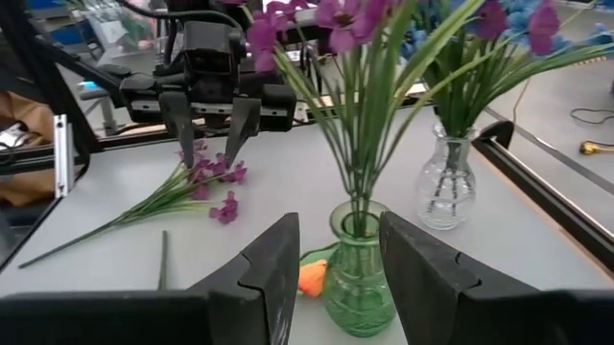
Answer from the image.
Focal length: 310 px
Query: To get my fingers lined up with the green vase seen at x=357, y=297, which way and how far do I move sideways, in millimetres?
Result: Just about 27 mm right.
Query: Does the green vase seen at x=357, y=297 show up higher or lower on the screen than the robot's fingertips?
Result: In the photo, the green vase seen at x=357, y=297 appears lower than the robot's fingertips.
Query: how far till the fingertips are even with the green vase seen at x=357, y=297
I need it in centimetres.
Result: Estimated 11.5 cm.
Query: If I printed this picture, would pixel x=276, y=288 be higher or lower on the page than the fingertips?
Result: In the picture, pixel x=276, y=288 appears lower than the fingertips.
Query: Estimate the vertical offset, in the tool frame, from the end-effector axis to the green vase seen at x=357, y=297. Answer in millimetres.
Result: Move the gripper 137 mm down.
